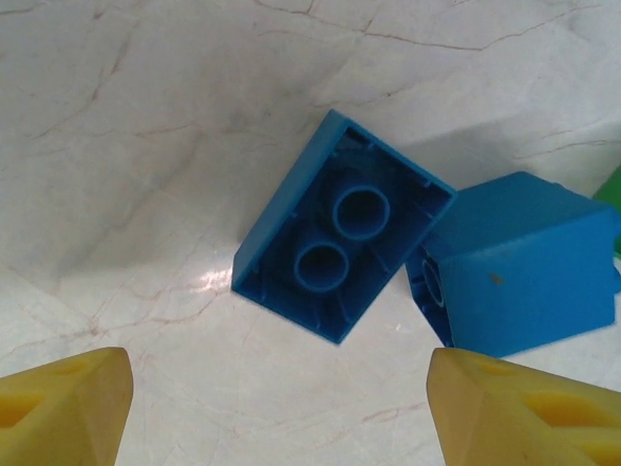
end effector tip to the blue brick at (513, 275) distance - 5.6 centimeters
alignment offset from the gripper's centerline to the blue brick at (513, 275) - right by 5.2 centimeters, then up by 2.0 centimeters
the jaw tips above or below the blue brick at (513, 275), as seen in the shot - below
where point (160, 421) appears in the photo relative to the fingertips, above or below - below
